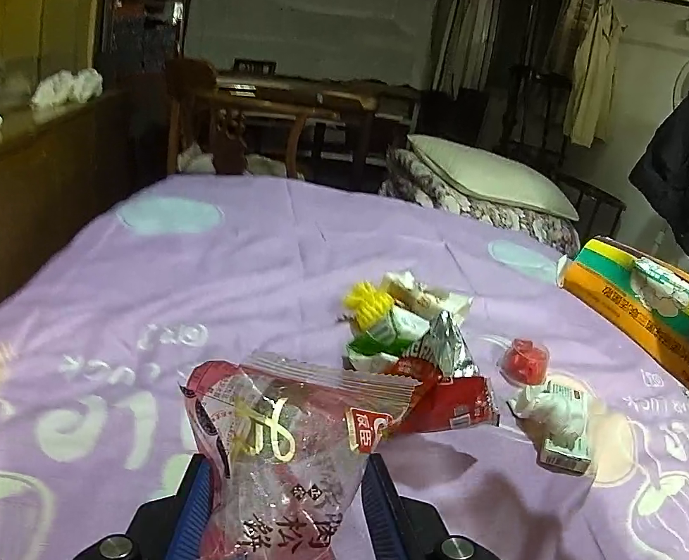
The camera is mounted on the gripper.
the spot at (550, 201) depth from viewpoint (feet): 5.2
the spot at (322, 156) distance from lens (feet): 9.9
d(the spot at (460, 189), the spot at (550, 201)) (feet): 1.5
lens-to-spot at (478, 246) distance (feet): 2.4
